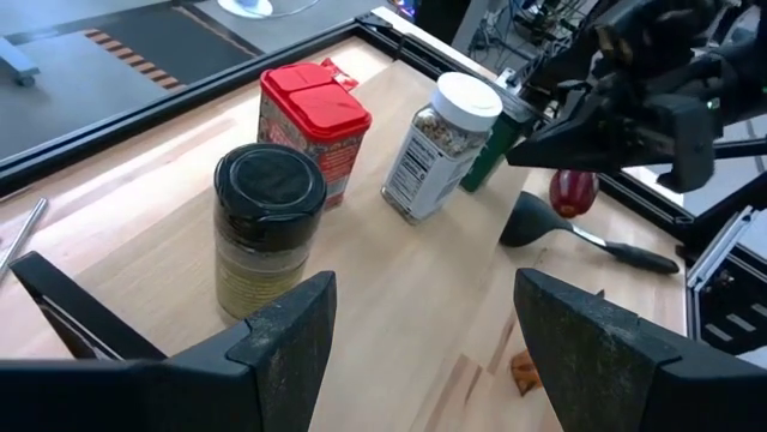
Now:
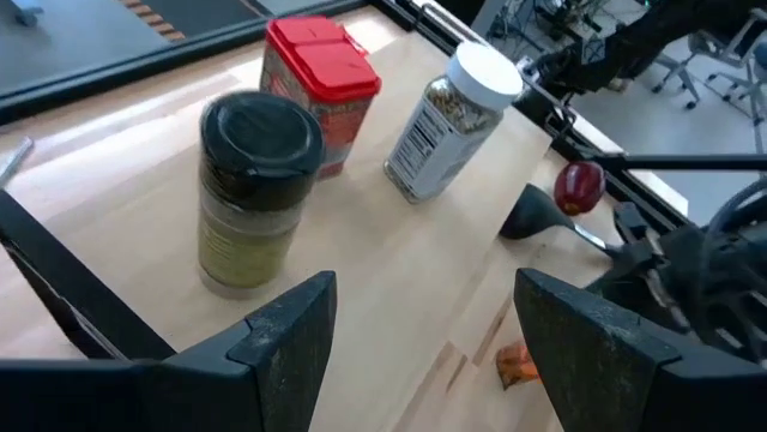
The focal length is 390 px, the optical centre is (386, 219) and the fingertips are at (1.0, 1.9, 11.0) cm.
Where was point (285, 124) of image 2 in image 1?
[288, 171]
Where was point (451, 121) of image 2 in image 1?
[440, 146]
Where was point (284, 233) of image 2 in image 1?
[295, 268]
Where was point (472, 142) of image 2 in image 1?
[462, 162]
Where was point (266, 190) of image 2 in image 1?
[276, 232]
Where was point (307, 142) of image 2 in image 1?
[310, 185]
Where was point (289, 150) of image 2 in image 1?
[294, 195]
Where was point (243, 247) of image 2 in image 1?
[259, 285]
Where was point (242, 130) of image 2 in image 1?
[251, 180]
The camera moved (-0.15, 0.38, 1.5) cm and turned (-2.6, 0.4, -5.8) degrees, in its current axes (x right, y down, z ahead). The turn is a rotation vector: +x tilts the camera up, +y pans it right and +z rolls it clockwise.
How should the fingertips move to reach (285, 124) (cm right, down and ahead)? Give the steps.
Match in image 1: (288, 171)
Lens distortion: small
Corrected for the turn = (288, 171) rotated by (2.6, -0.4, 5.8) degrees = (291, 143)
Shift in y = 143 - 124 = 19 px
Pixels from centre = 143 - 219 = -76 px
Depth = (focal length * move down - pixels from centre * move ahead) / shift = (390 * 0.38 - (-76) * 1.5) / 19 = (148.2 - (-114)) / 19 = 262.2 / 19 = 13.8 cm
Right of the camera = (x - centre x) * depth / focal length = (285 - 386) * 13.8 / 390 = -3.6 cm
Down from the camera = (y - centre y) * depth / focal length = (124 - 219) * 13.8 / 390 = -3.4 cm
From the fingertips = (right, down, depth) - fingertips = (-3.6, -3.4, 13.8) - (1.0, 1.9, 11.0) = (-4.6, -5.3, 2.8) cm
If I closed now, would that point be between the fingertips? no
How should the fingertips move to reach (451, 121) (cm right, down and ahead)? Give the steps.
Match in image 1: (440, 146)
Lens distortion: small
Corrected for the turn = (440, 146) rotated by (2.6, -0.4, 5.8) degrees = (446, 133)
Shift in y = 133 - 121 = 12 px
Pixels from centre = 133 - 219 = -86 px
Depth = (focal length * move down - pixels from centre * move ahead) / shift = (390 * 0.38 - (-86) * 1.5) / 12 = (148.2 - (-129)) / 12 = 277.2 / 12 = 23.1 cm
Right of the camera = (x - centre x) * depth / focal length = (451 - 386) * 23.1 / 390 = 3.9 cm
Down from the camera = (y - centre y) * depth / focal length = (121 - 219) * 23.1 / 390 = -5.8 cm
From the fingertips = (right, down, depth) - fingertips = (3.9, -5.8, 23.1) - (1.0, 1.9, 11.0) = (2.9, -7.7, 12.1) cm
If I closed now, would that point be between the fingertips? no
